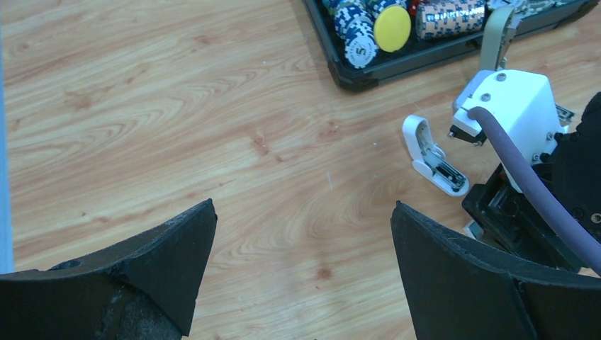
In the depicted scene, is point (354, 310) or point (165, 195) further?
point (165, 195)

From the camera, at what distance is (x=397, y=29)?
1.180 ft

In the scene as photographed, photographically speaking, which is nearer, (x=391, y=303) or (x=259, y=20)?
(x=391, y=303)

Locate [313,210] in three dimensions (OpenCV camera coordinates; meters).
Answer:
(0.009, 0.043, 0.352)

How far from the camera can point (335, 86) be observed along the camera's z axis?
1.287ft

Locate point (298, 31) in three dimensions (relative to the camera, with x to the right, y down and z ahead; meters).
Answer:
(-0.011, -0.194, 0.418)

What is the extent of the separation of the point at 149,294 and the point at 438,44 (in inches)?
15.48

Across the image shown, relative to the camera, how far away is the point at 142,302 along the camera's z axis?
8.2cm

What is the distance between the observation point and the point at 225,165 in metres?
0.37

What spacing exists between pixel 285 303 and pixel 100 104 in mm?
355

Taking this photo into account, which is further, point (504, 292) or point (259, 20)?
point (259, 20)

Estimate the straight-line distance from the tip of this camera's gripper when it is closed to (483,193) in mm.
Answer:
148

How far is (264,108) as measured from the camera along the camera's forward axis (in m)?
0.39

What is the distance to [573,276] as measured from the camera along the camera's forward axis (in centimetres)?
6.6

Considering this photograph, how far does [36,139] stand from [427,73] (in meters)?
0.52

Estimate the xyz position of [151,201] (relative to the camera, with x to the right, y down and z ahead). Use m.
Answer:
(-0.187, 0.035, 0.368)

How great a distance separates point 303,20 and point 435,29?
0.573ft

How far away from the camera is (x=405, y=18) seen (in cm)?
35.6

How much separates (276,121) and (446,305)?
32.1cm

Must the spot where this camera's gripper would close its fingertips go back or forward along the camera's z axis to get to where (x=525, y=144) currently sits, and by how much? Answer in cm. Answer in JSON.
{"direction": "forward", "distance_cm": 4.9}

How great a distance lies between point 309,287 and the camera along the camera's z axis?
330 millimetres

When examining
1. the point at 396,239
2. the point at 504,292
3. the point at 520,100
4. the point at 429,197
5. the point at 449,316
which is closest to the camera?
the point at 504,292

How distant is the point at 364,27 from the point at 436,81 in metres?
0.12

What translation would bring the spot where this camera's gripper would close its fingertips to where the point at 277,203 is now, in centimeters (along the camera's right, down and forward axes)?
(-3.2, 1.8, 20.8)

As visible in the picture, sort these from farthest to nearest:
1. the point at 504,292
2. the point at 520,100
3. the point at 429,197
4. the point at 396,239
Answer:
the point at 429,197 → the point at 520,100 → the point at 396,239 → the point at 504,292

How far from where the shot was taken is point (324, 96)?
15.34 inches

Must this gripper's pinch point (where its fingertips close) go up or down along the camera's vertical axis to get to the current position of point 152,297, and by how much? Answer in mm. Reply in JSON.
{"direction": "down", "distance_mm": 18}
